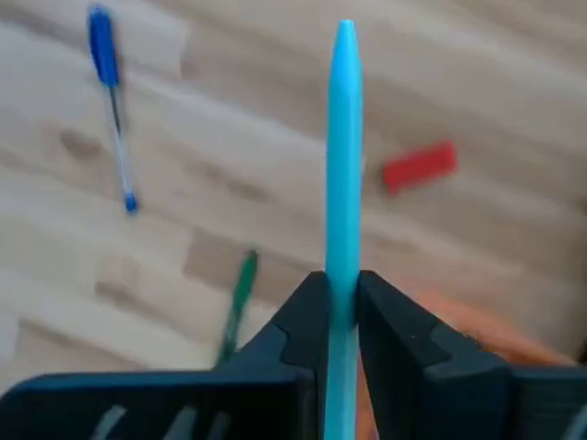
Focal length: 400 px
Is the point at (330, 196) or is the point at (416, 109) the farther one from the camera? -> point at (416, 109)
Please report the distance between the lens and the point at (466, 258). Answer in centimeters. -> 28.4
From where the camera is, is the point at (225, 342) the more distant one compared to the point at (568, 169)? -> yes
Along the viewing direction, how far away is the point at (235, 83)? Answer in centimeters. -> 27.6
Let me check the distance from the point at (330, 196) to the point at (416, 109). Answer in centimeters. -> 19.5
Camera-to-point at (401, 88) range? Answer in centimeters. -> 26.4
